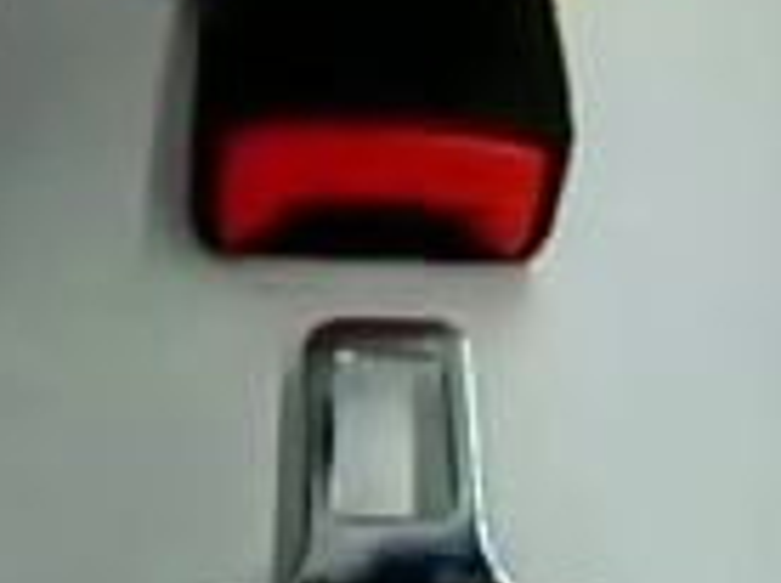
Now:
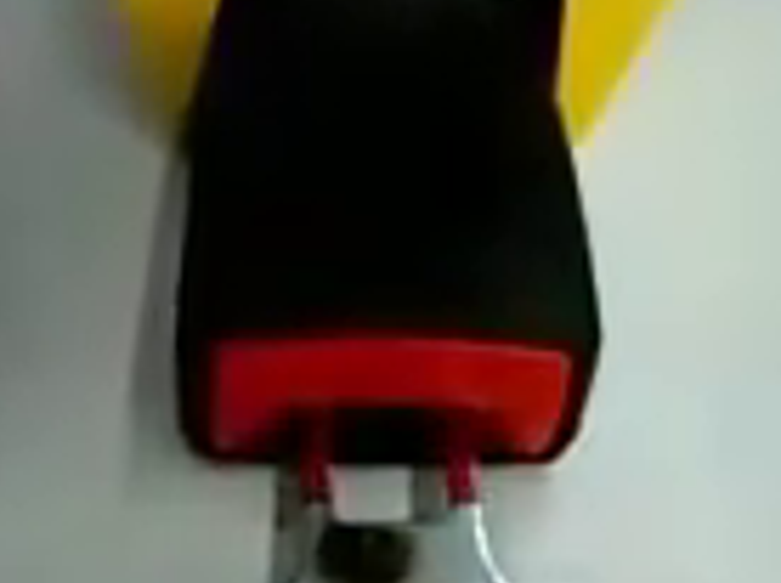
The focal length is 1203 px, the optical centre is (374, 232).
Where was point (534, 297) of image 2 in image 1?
[514, 99]
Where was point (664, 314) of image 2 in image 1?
[638, 144]
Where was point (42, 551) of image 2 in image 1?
[53, 342]
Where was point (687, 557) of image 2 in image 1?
[658, 358]
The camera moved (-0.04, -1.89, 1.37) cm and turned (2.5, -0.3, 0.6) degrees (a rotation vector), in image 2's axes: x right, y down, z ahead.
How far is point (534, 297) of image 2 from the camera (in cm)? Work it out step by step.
Match in image 1: (514, 99)
Lens distortion: small
Corrected for the turn = (514, 99) rotated by (-2.5, 0.3, -0.6) degrees = (519, 150)
Disparity in y = 150 - 297 = -147 px
Pixels from centre = 150 - 232 = -82 px
Depth = (focal length * move down - pixels from centre * move ahead) / disparity = (1203 * (-1.89) - (-82) * 1.37) / (-147) = (-2273.67 - (-112.34)) / (-147) = -2161.33 / (-147) = 14.7 cm
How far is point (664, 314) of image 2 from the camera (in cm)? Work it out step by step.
Match in image 1: (638, 144)
Lens distortion: small
Corrected for the turn = (638, 144) rotated by (-2.5, 0.3, -0.6) degrees = (643, 194)
Disparity in y = 194 - 314 = -120 px
Pixels from centre = 194 - 232 = -38 px
Depth = (focal length * move down - pixels from centre * move ahead) / disparity = (1203 * (-1.89) - (-38) * 1.37) / (-120) = (-2273.67 - (-52.06)) / (-120) = -2221.61 / (-120) = 18.5 cm
